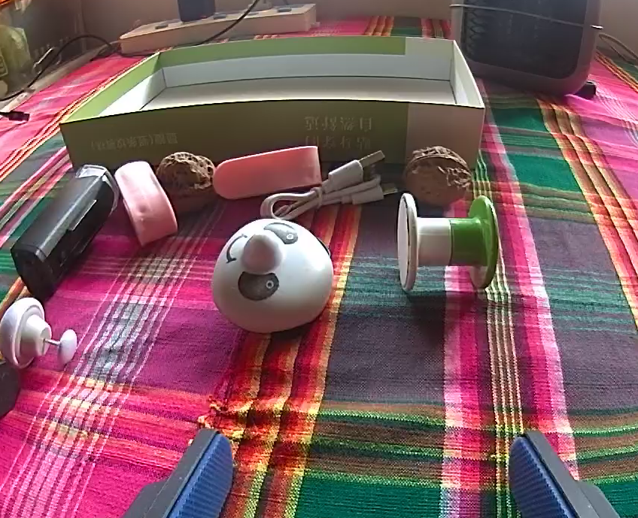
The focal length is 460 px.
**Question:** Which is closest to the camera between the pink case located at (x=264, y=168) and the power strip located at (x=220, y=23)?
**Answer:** pink case

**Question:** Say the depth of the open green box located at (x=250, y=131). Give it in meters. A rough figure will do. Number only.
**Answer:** 0.23

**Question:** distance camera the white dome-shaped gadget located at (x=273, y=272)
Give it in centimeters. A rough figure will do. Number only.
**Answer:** 15

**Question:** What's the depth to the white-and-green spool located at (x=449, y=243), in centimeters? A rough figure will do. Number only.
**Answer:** 15

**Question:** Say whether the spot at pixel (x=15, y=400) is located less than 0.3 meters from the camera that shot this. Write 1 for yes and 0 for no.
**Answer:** 1

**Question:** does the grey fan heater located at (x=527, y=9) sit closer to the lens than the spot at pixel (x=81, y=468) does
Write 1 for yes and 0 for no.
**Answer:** 0

